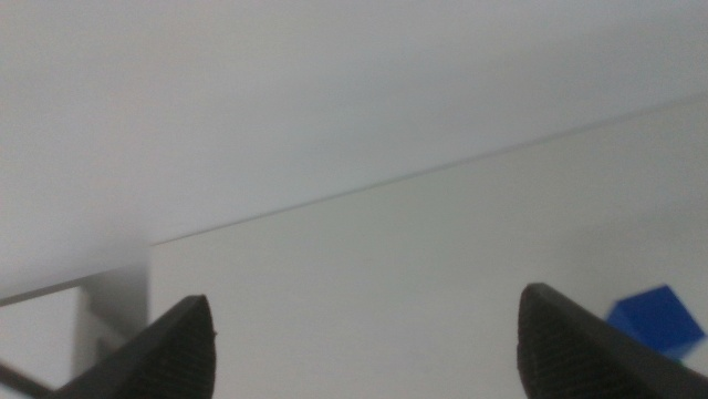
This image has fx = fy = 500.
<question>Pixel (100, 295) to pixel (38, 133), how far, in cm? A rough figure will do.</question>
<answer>The distance is about 34 centimeters.</answer>
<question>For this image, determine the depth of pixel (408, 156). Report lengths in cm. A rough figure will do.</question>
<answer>That's 70 centimeters.</answer>
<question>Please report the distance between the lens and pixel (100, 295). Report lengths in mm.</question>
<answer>Depth: 772 millimeters.</answer>
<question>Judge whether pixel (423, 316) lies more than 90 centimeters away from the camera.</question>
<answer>Nope.</answer>
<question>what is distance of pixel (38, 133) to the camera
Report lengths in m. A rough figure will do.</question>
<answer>About 0.52 meters.</answer>
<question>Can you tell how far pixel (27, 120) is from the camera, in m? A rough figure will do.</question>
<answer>It's 0.51 meters away.</answer>
